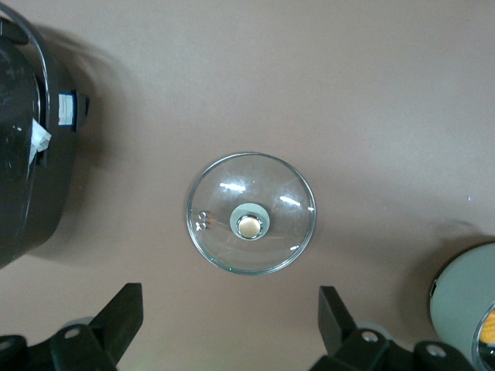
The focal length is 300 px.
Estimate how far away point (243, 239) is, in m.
0.557
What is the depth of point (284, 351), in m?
0.632
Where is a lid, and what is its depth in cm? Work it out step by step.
Location: (251, 212)
Edge pixels: (187, 214), (315, 214)
Size in pixels = 315 − 187 = 128 px
Real size ≈ 24.0 cm
Depth = focal length × real size ÷ size in pixels = 300 × 24.0 ÷ 128 = 56.2 cm
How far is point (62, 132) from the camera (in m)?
0.439
